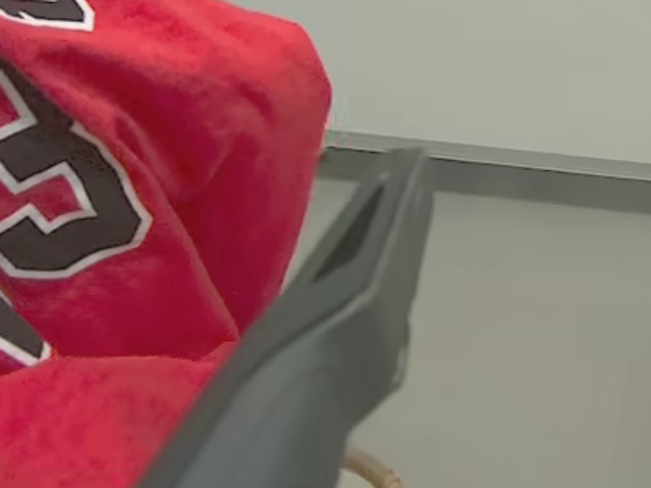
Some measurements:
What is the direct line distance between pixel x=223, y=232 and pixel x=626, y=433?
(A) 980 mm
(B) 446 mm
(B) 446 mm
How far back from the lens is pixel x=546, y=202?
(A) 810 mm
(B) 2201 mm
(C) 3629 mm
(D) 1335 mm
(A) 810 mm
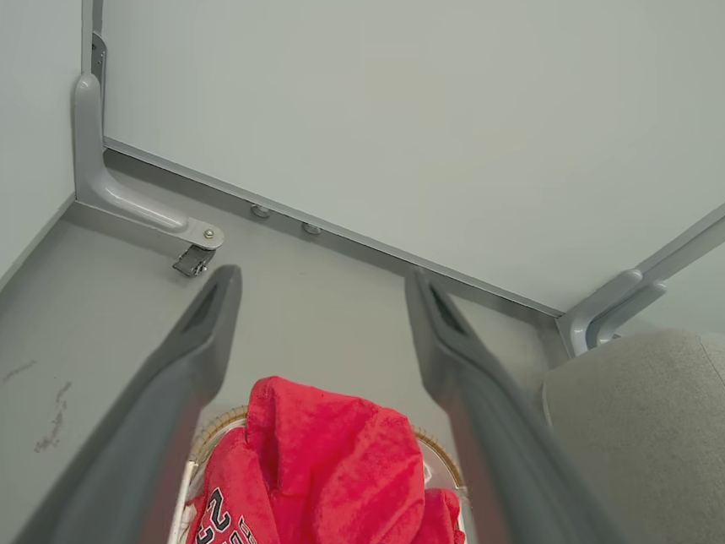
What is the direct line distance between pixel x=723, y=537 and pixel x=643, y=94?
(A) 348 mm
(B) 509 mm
(B) 509 mm
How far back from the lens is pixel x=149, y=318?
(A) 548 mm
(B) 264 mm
(A) 548 mm
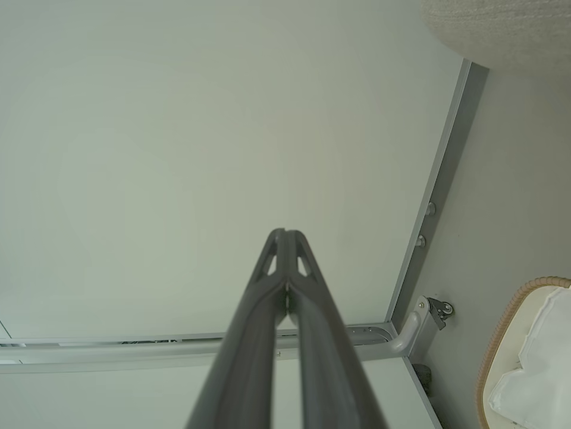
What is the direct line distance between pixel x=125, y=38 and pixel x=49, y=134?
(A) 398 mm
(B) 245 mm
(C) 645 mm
(B) 245 mm
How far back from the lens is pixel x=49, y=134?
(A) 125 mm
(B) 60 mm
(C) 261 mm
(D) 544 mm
(D) 544 mm
